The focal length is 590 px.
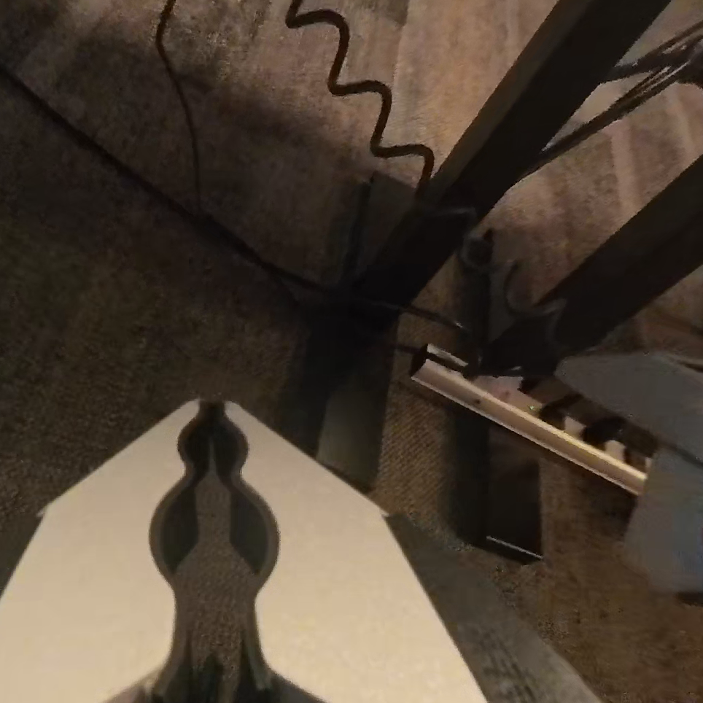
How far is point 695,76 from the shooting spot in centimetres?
104.8

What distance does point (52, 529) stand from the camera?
80 mm

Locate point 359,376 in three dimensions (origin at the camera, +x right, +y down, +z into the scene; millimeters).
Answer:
(-3, 42, 750)

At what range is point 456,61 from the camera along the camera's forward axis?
1.450 metres

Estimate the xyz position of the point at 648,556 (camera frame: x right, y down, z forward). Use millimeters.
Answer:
(79, 61, 179)

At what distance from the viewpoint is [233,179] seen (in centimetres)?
90.8

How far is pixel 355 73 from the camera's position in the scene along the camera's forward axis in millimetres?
1236

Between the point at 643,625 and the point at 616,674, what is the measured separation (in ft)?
0.282

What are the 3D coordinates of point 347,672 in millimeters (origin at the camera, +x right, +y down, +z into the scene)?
(-1, 39, 66)

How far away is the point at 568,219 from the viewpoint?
1.271 metres

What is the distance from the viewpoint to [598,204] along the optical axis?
134.9 cm

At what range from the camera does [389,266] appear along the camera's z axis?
0.768 m

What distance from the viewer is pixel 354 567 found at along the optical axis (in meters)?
0.084
